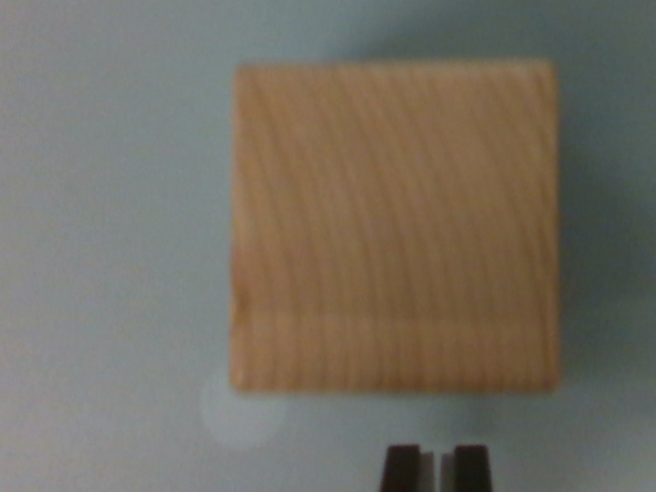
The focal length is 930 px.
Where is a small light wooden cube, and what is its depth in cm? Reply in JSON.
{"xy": [395, 254], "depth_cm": 12.3}
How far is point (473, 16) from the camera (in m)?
0.168
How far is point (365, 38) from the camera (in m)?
0.168
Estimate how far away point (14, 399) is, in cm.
16.8
